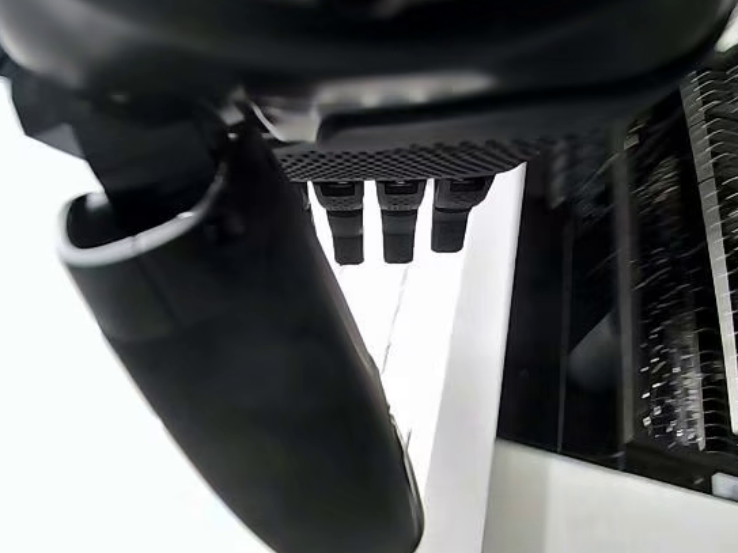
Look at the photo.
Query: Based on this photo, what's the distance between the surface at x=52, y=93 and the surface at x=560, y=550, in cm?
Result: 32.5 centimeters
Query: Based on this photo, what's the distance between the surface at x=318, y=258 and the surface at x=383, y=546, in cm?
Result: 5.7 centimeters
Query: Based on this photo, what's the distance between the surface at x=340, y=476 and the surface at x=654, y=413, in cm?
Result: 34.4 centimeters
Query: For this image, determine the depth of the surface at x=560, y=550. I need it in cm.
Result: 25.2 centimeters
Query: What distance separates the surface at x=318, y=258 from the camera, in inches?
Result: 2.5 inches
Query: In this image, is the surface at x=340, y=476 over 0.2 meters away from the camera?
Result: Nope
